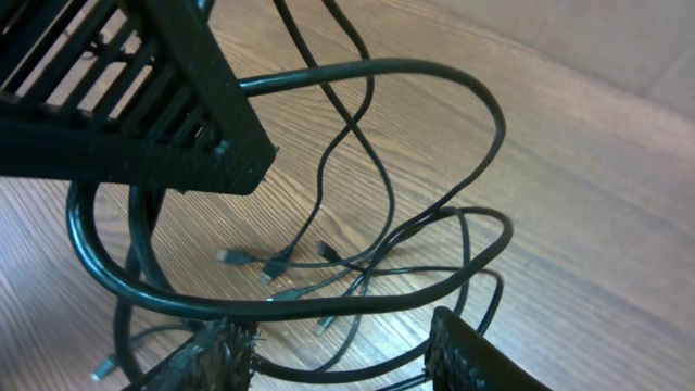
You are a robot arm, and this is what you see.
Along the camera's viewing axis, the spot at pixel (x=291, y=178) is 0.411 meters out.
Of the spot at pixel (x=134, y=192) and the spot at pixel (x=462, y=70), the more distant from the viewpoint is the spot at pixel (x=462, y=70).
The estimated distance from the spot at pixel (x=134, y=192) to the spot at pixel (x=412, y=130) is 0.384 meters.
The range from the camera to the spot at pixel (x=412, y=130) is 0.435 meters.
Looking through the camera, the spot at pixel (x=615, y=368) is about 0.298 meters away.
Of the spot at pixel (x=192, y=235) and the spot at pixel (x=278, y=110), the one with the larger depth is the spot at pixel (x=278, y=110).
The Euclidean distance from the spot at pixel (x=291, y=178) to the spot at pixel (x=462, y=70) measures 0.279 meters.
